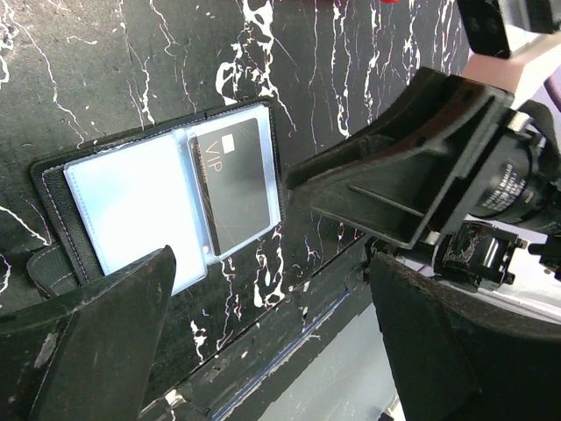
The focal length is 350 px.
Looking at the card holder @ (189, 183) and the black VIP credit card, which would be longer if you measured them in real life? the card holder
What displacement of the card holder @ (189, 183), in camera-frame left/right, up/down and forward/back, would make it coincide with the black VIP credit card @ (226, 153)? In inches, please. 0.8 inches right, 0.8 inches up, 0.5 inches forward
